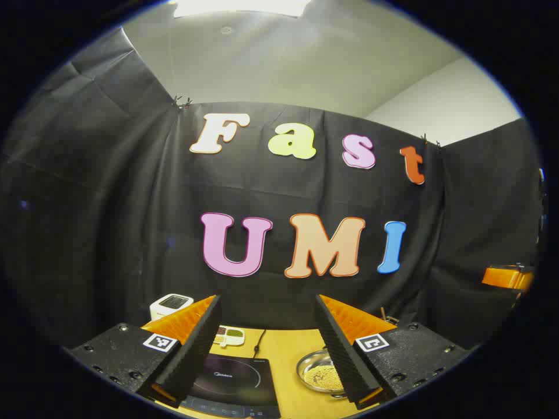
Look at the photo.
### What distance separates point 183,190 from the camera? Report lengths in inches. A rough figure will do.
28

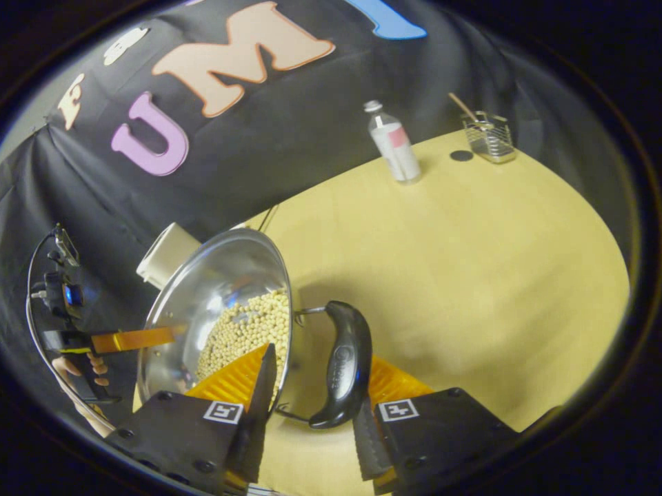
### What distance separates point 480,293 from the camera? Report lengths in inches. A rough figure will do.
8

